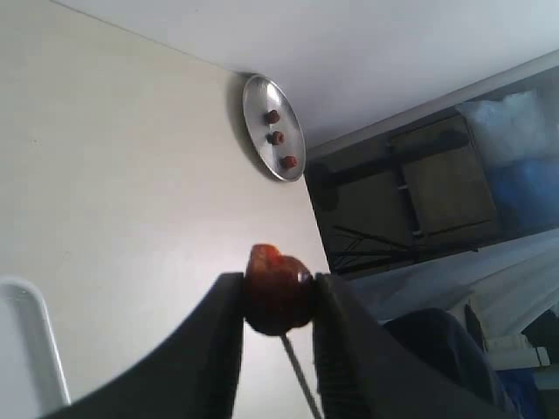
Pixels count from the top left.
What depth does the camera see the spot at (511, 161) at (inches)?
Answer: 130.7 in or so.
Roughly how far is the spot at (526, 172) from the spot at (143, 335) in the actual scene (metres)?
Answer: Around 3.478 m.
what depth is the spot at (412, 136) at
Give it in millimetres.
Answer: 3560 mm from the camera.
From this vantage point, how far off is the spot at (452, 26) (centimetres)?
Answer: Approximately 84.1 cm.
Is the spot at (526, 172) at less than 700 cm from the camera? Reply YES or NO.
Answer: YES
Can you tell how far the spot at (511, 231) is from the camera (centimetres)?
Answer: Estimated at 210.3 cm.
